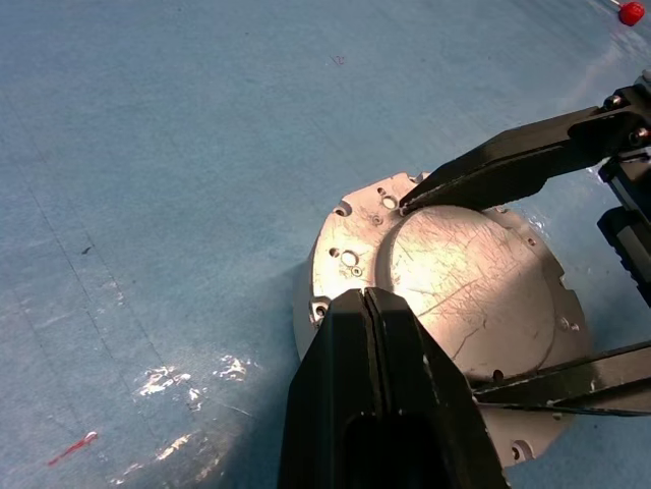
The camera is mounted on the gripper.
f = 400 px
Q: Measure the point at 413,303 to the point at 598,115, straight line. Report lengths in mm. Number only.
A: 87
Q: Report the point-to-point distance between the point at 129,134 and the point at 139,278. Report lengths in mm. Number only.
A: 73
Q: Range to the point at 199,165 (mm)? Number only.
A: 182
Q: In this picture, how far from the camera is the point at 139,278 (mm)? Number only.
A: 146
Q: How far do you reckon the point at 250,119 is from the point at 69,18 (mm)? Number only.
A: 108
